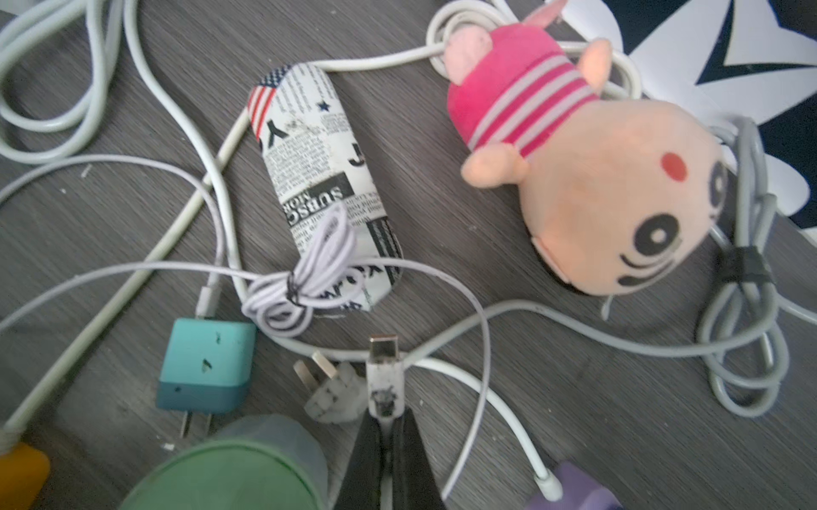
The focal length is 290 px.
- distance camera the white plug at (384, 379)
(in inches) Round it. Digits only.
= 3
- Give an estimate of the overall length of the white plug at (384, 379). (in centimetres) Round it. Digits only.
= 2
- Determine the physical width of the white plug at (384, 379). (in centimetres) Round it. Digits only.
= 1
